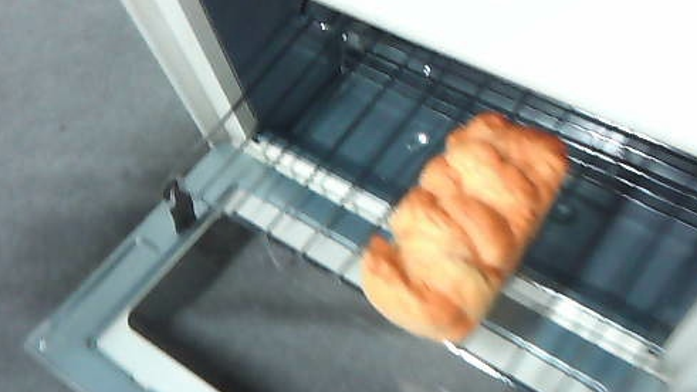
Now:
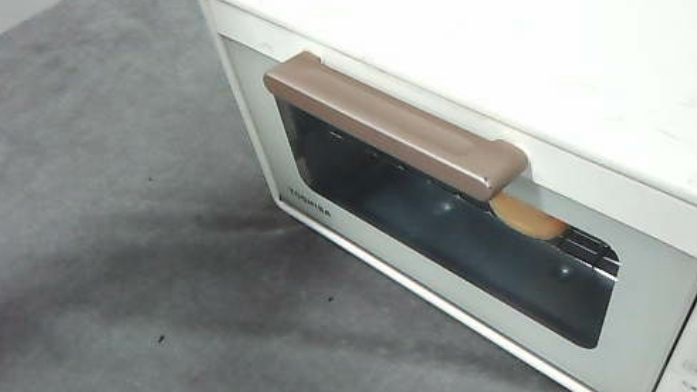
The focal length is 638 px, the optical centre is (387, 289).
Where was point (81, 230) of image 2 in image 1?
out of view
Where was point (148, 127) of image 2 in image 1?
[52, 61]
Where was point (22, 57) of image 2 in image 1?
out of view
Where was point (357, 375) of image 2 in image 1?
[332, 354]
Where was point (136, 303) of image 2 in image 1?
[67, 286]
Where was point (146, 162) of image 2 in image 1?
[56, 107]
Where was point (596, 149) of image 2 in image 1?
[630, 110]
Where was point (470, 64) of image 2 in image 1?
out of view
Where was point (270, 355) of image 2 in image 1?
[230, 338]
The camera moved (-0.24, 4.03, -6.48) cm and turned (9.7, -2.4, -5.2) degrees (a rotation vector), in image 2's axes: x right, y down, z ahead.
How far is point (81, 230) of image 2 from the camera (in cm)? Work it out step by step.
Same point in image 1: out of view, so can't triangulate
Depth: about 53.9 cm
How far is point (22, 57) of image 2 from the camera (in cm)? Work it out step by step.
Same point in image 1: out of view, so can't triangulate
Depth: about 70.7 cm
